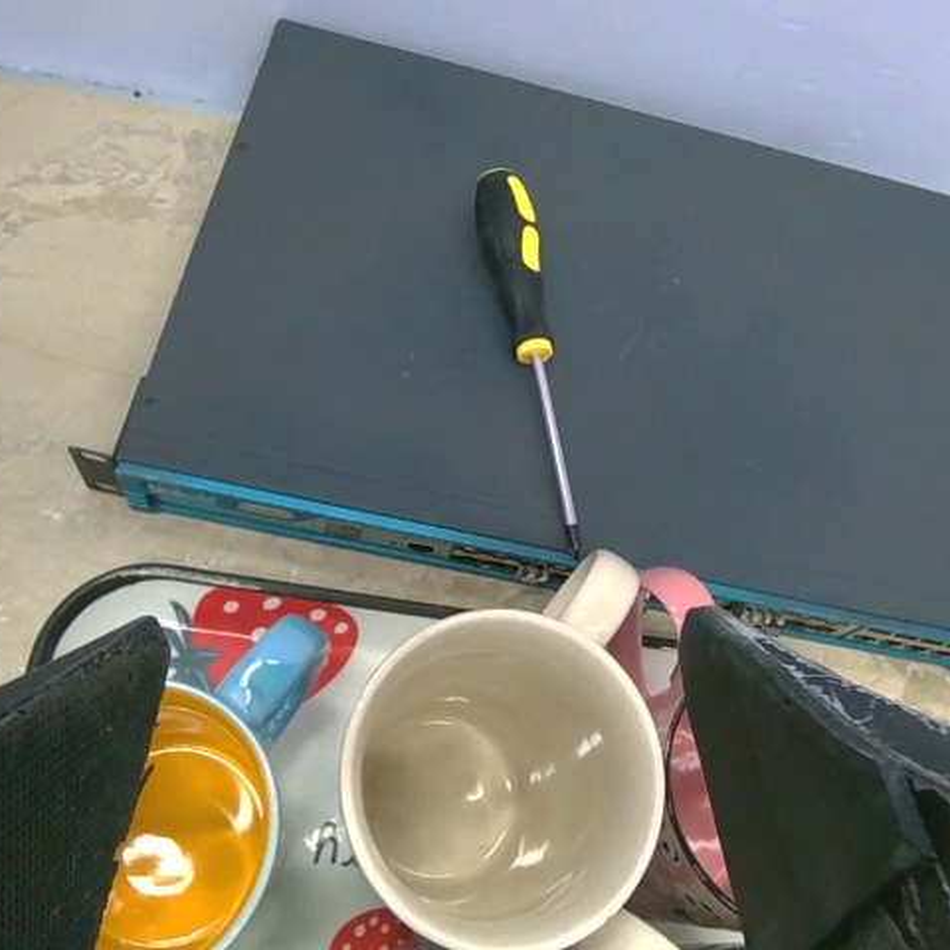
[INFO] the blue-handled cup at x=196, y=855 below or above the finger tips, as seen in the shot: below
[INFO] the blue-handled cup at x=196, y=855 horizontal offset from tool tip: 0.071 m to the left
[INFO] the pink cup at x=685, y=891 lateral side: right
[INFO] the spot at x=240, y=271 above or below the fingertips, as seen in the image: above
